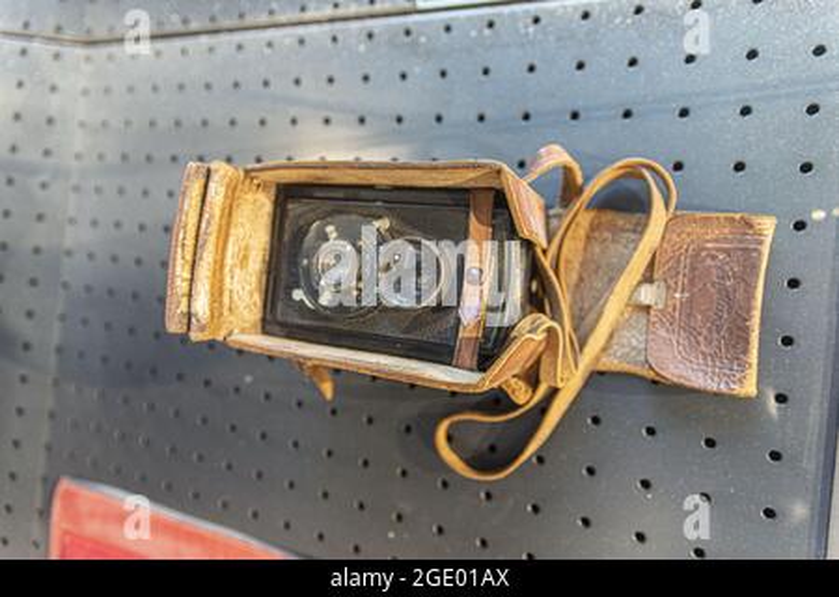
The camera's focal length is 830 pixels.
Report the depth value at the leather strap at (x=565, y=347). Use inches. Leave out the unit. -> 16.9
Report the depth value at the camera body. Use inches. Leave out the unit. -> 16.7
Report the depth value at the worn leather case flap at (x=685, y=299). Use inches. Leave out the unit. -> 17.8
